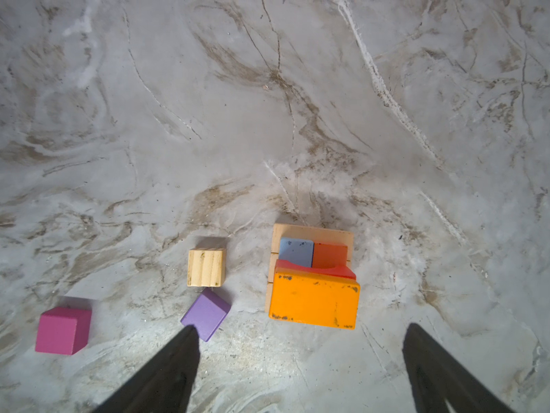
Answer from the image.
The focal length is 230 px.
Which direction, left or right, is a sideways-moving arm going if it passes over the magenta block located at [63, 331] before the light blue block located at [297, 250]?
Right
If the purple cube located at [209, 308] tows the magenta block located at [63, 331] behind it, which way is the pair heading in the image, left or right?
Right
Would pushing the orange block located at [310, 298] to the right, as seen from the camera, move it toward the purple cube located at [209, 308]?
No
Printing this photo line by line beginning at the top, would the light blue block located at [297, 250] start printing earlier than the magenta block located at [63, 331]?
Yes
